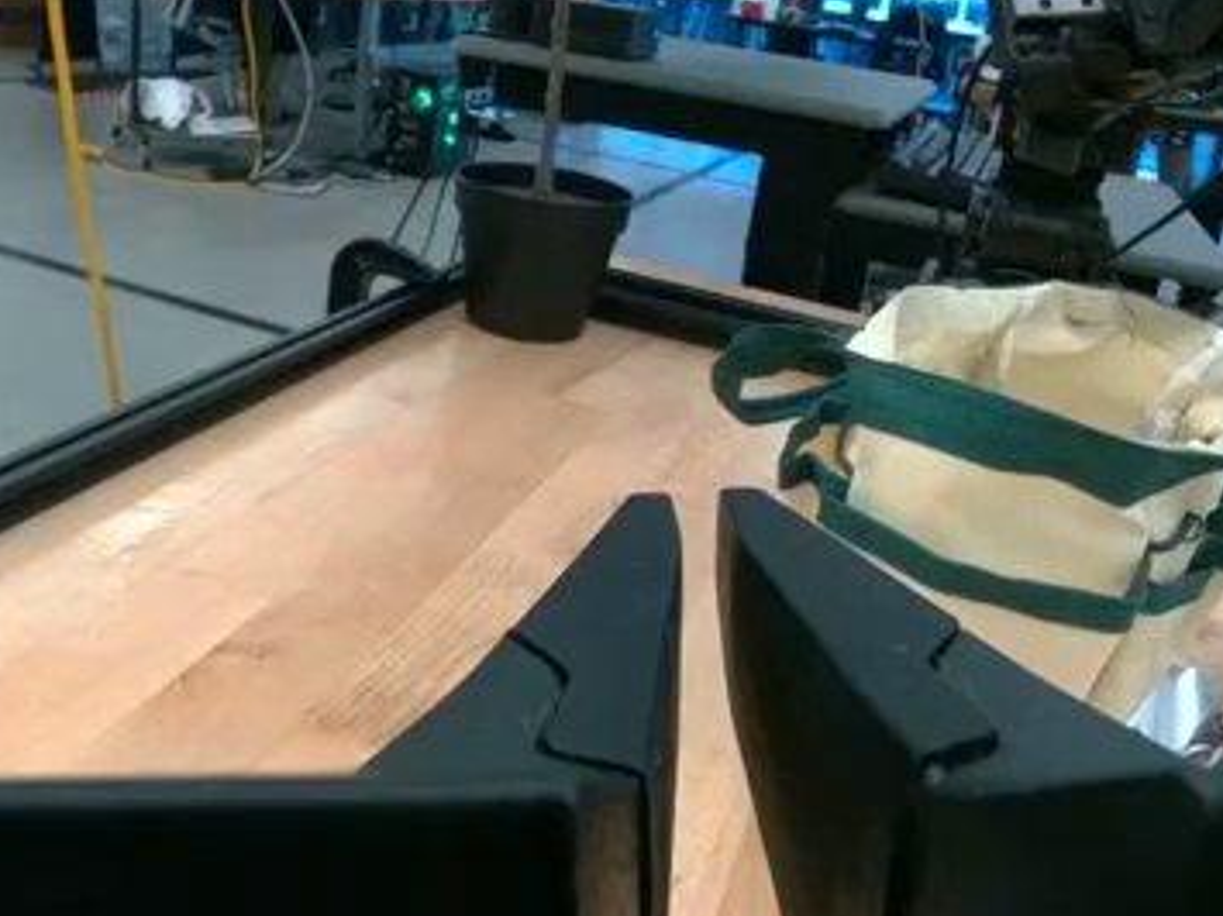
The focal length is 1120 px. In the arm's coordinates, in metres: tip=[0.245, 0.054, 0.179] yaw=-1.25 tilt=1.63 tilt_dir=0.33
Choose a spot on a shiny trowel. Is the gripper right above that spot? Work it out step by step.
Shiny trowel: at (1200, 724)
Spot straight below the gripper: below the image
Offset right in the image ≈ 0.251 m
Offset up in the image ≈ 0.260 m
Image right, in the arm's axes = (cos(yaw), sin(yaw)) = (cos(-1.25), sin(-1.25)) = (0.315, -0.949)
Image up, in the arm's axes = (-sin(yaw), cos(yaw)) = (0.949, 0.315)
Move = offset right × image right + offset up × image up = 0.251 × (0.315, -0.949) + 0.260 × (0.949, 0.315) = (0.326, -0.156) m
New position = tip + move = (0.245, 0.054) + (0.326, -0.156) = (0.571, -0.102) m
Length of the move = √(0.326² + (-0.156)²) = 0.361 m
Lined up (within 0.02 m)? 0.361 ≥ 0.02, so no
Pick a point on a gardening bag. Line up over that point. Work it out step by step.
Gardening bag: at (1038, 432)
Spot straight below the gripper: below the image
Offset right in the image ≈ 0.121 m
Offset up in the image ≈ 0.182 m
Image right, in the arm's axes = (cos(yaw), sin(yaw)) = (cos(-1.25), sin(-1.25)) = (0.315, -0.949)
Image up, in the arm's axes = (-sin(yaw), cos(yaw)) = (0.949, 0.315)
Move = offset right × image right + offset up × image up = 0.121 × (0.315, -0.949) + 0.182 × (0.949, 0.315) = (0.211, -0.057) m
New position = tip + move = (0.245, 0.054) + (0.211, -0.057) = (0.456, -0.003) m
Length of the move = √(0.211² + (-0.057)²) = 0.219 m
Already lined up (within 0.02 m)? 0.219 ≥ 0.02, so no
